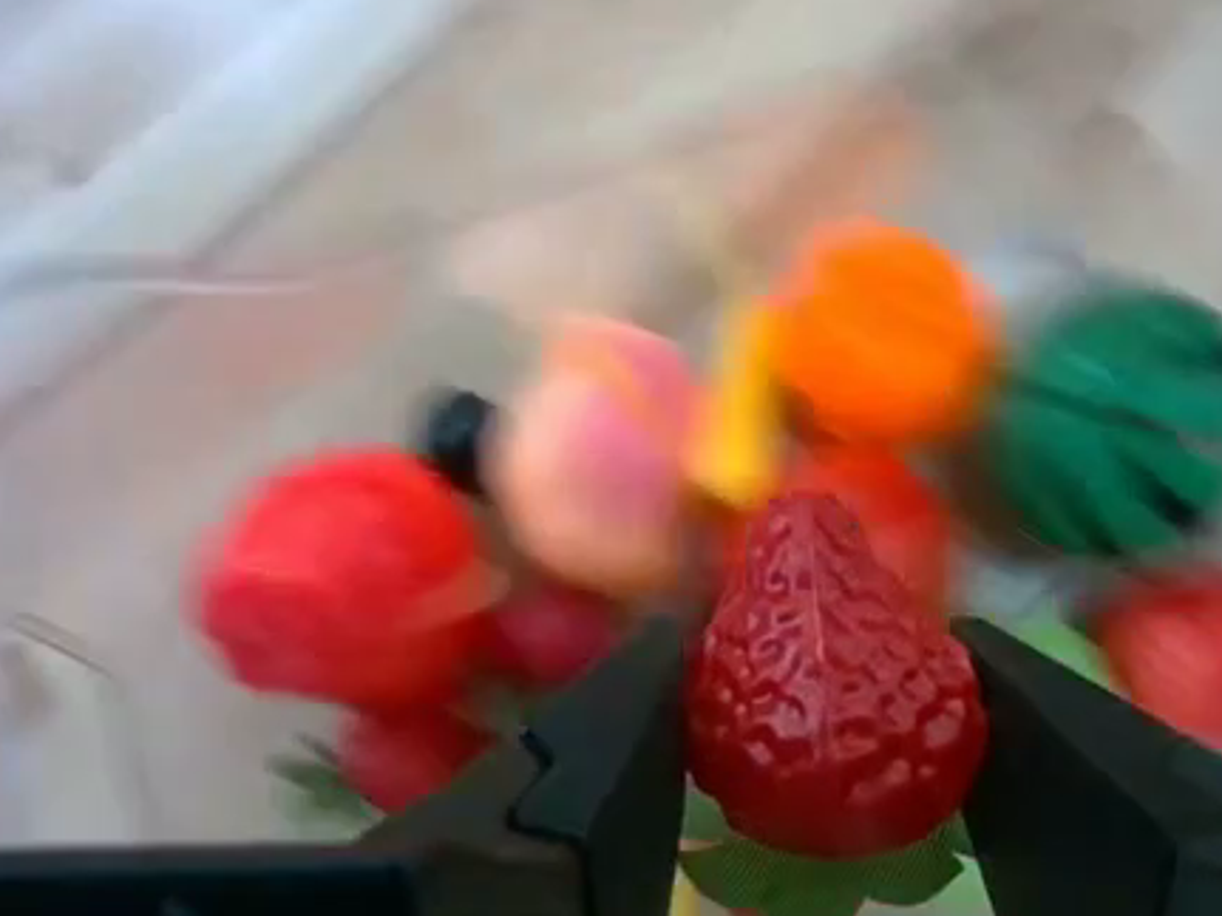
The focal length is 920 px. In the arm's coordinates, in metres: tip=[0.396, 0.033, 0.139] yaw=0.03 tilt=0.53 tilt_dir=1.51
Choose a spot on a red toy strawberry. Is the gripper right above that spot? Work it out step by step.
Red toy strawberry: pixel (826, 673)
Where the gripper would land: (815, 656)
Offset right in the picture ≈ -0.002 m
Offset up in the picture ≈ -0.002 m
Picture right, in the arm's axes = (cos(yaw), sin(yaw)) = (cos(0.03), sin(0.03)) = (1.000, 0.030)
Picture up, in the arm's axes = (-sin(yaw), cos(yaw)) = (-0.030, 1.000)
Move = offset right · picture right + offset up · picture up = -0.002 · (1.000, 0.030) + (-0.002) · (-0.030, 1.000) = (-0.002, -0.002) m
Goal = tip + move = (0.396, 0.033) + (-0.002, -0.002) = (0.394, 0.031) m
Length of the move = √((-0.002)² + (-0.002)²) = 0.003 m
Lined up (within 0.02 m)? 0.003 < 0.02, so yes
